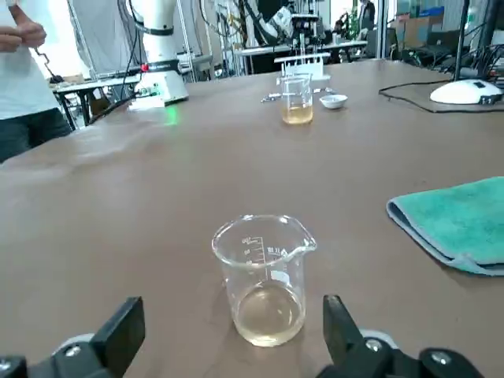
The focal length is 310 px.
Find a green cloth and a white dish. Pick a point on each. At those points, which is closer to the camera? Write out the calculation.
Green cloth: at (455, 222), depth: about 27.8 cm
White dish: at (333, 101), depth: about 75.3 cm
Comparison: 27.8 < 75.3
Answer: green cloth
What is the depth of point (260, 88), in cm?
124.9
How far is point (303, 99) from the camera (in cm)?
66.8
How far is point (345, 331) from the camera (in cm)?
12.1
